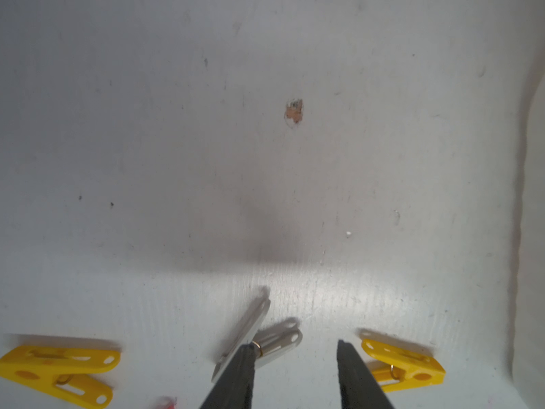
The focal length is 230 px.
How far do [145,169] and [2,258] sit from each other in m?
0.09

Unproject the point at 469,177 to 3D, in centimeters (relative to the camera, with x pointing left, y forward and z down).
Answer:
(-10.7, 12.5, -1.4)

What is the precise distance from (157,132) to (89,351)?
12.5cm

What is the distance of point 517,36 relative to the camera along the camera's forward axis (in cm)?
11.2

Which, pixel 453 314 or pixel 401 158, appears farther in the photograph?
pixel 453 314

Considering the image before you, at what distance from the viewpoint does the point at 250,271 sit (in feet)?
0.42

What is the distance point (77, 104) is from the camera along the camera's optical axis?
0.11m

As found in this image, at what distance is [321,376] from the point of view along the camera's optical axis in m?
0.15

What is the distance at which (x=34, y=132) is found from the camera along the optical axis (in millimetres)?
108

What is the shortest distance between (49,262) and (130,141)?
7.6 centimetres

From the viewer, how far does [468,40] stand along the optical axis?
11.1 centimetres

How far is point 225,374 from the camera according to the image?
0.231ft

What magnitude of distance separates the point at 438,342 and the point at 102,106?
0.23 metres

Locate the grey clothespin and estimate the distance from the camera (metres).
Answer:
[264,339], 0.137 metres

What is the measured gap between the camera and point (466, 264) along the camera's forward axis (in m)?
0.14

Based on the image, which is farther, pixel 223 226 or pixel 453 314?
pixel 453 314

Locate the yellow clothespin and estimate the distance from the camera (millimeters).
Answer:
(400,364), 137 millimeters

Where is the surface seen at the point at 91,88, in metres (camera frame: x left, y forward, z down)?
(0.083, 0.106, -0.050)
